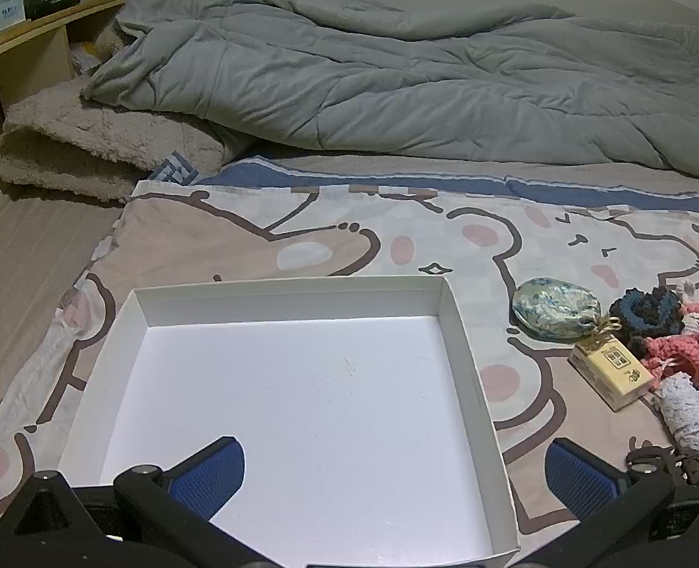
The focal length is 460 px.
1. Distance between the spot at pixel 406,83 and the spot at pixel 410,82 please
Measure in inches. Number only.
0.3
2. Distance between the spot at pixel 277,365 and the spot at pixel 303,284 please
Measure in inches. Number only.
3.1
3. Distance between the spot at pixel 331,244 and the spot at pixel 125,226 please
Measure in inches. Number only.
10.7
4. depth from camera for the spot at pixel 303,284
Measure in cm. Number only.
43.0
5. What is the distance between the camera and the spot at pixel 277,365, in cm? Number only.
40.5
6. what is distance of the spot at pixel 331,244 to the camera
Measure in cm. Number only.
54.4
